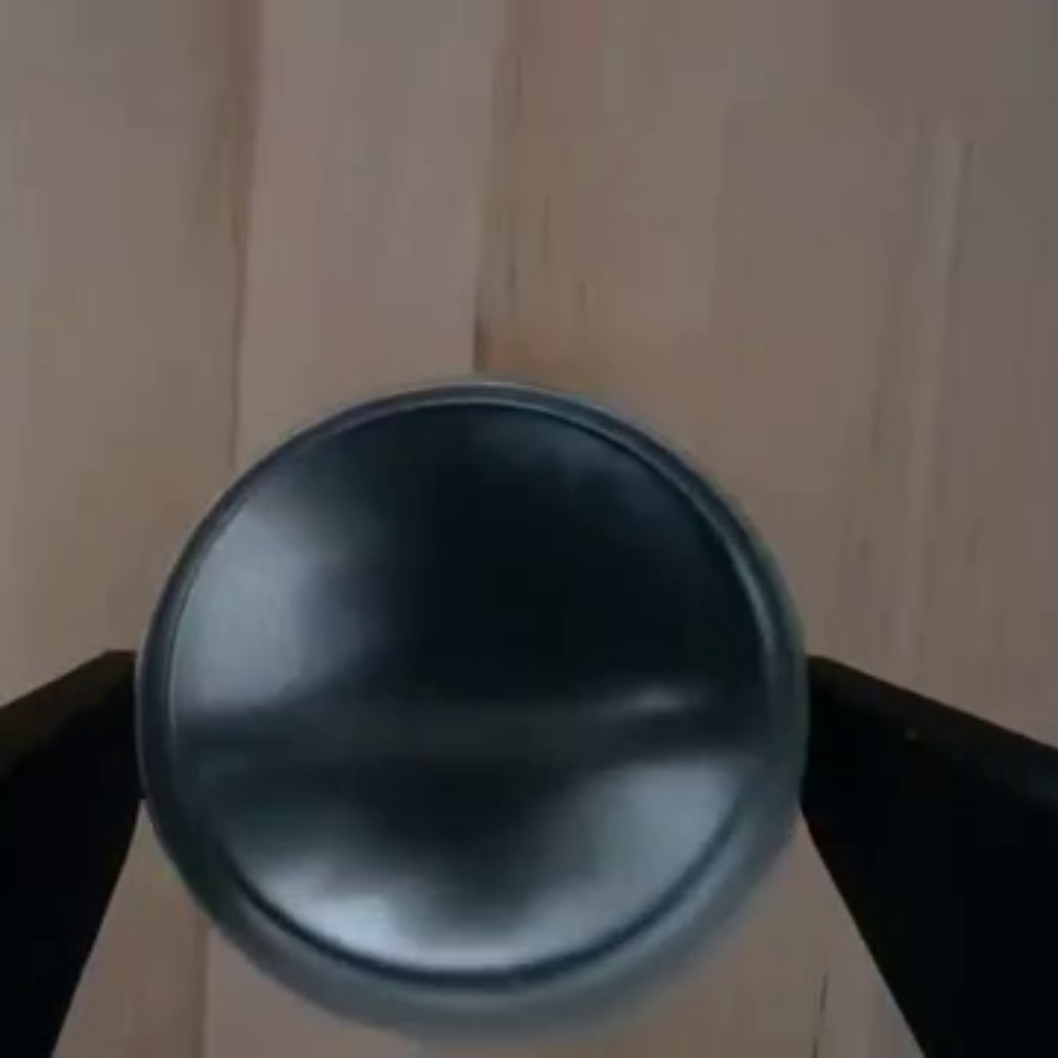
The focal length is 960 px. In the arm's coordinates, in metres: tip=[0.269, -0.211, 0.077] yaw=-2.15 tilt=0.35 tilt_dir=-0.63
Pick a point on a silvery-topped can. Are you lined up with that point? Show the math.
Silvery-topped can: pixel (471, 715)
Where the gripper would land: (481, 704)
Gap right in the picture ≈ -0.002 m
Gap up in the picture ≈ 0.002 m
Picture right, in the arm's axes = (cos(yaw), sin(yaw)) = (cos(-2.15), sin(-2.15)) = (-0.547, -0.837)
Picture up, in the arm's axes = (-sin(yaw), cos(yaw)) = (0.837, -0.547)
Move = gap right × picture right + gap up × picture up = -0.002 × (-0.547, -0.837) + 0.002 × (0.837, -0.547) = (0.003, 0.001) m
Goal = tip + move = (0.269, -0.211) + (0.003, 0.001) = (0.272, -0.210) m
Distance to move = √(0.003² + 0.001²) = 0.003 m
Lined up (within 0.02 m)? 0.003 < 0.02, so yes
